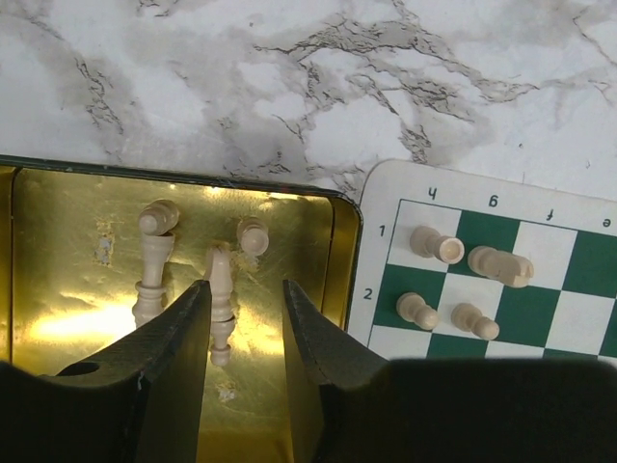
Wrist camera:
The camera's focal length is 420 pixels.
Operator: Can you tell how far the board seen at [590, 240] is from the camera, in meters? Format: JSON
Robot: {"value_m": 0.246}
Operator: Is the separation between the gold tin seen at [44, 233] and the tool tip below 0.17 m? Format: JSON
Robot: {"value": true}
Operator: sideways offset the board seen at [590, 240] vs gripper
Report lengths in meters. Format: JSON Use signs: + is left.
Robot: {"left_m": -0.201}
